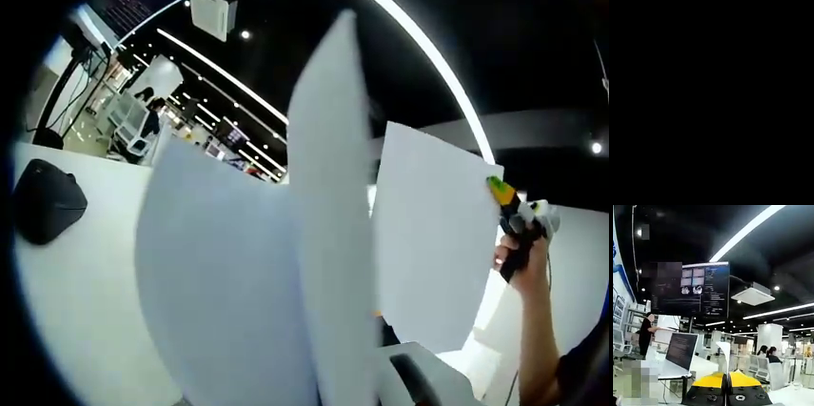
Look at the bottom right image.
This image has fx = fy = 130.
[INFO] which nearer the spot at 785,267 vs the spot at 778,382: The spot at 778,382.
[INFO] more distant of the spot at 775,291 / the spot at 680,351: The spot at 775,291.
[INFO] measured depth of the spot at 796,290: 10.6 feet.
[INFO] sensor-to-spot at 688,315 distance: 2.8 feet.
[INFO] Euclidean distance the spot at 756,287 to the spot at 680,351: 9.2 feet.
